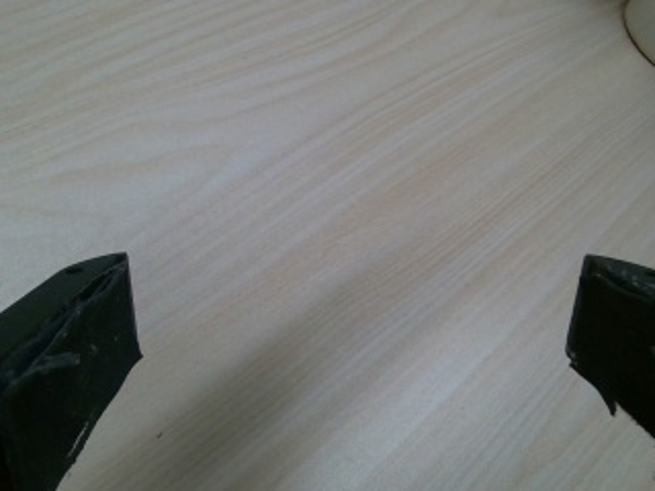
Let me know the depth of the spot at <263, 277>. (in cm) ~16.9 cm.
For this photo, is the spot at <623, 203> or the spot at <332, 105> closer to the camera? The spot at <332, 105>.
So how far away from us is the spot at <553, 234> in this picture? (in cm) ~22.2 cm.
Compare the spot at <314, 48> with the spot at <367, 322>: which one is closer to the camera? The spot at <367, 322>.
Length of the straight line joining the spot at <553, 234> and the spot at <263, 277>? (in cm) ~14.7 cm.
